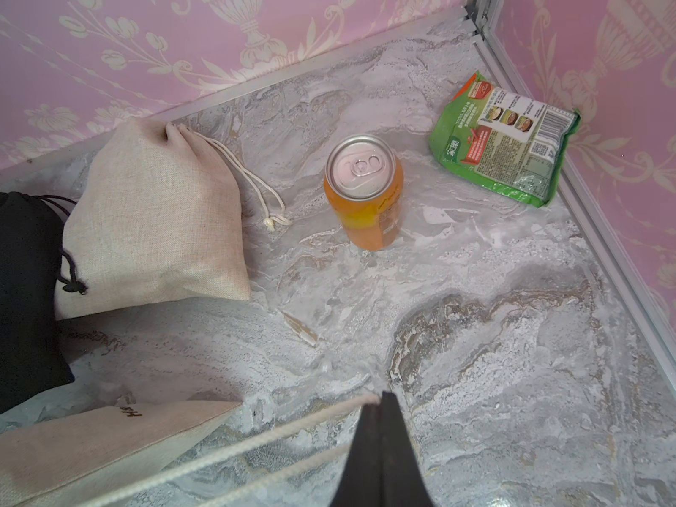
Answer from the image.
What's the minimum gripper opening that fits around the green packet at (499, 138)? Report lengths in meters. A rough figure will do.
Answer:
The breadth of the green packet at (499, 138) is about 0.14 meters.
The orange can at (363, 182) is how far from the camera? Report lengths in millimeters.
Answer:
The orange can at (363, 182) sits 213 millimeters from the camera.
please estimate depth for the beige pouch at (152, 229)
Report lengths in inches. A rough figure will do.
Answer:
The beige pouch at (152, 229) is at a depth of 10 inches.
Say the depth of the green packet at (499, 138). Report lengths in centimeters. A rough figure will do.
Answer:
The camera sees the green packet at (499, 138) at a depth of 32 centimeters.
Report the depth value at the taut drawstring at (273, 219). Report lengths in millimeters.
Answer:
The z-distance from the camera to the taut drawstring at (273, 219) is 333 millimeters.
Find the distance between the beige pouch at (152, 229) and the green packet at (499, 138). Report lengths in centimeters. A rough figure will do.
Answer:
The straight-line distance between the beige pouch at (152, 229) and the green packet at (499, 138) is 37 centimeters.
